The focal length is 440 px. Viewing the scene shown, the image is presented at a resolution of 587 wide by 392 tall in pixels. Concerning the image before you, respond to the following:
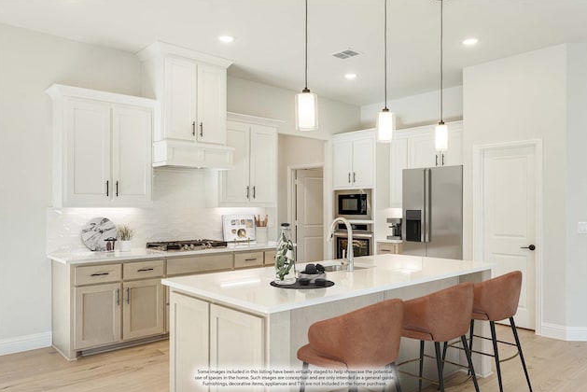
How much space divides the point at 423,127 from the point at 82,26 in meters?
4.17

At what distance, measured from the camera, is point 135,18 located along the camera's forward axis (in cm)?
384

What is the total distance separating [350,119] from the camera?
7099mm

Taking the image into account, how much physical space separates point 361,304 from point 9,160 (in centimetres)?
336

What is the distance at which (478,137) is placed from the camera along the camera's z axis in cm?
516

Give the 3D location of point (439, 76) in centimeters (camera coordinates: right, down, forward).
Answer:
(182, -150, 554)

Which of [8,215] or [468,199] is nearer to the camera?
[8,215]

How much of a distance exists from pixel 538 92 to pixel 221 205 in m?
3.65

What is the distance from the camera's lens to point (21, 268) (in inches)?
160

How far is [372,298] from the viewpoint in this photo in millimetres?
2932

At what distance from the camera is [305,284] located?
254 centimetres

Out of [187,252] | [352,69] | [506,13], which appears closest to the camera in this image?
[506,13]

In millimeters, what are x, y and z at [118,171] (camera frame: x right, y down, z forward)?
(-1702, -240, 4319)

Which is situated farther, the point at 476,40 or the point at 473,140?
the point at 473,140

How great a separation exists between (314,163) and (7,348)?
5031 millimetres

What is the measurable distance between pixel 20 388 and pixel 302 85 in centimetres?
442

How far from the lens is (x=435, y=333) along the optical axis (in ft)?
8.41

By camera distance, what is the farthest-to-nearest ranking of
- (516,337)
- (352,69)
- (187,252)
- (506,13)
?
(352,69) → (187,252) → (506,13) → (516,337)

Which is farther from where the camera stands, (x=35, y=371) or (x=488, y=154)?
(x=488, y=154)

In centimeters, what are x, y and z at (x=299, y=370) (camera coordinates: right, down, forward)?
(3, 99, 252)

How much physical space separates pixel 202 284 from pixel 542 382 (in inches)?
107

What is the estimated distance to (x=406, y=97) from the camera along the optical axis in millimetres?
6605

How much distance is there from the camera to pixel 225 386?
7.64 feet
